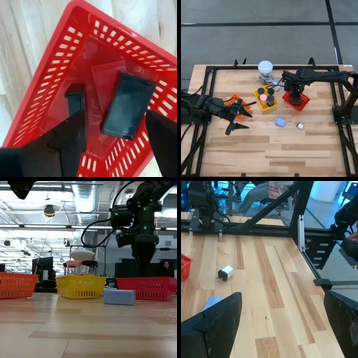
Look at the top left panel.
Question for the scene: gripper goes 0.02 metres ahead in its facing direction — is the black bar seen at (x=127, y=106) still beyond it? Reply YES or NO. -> YES
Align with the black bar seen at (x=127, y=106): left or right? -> right
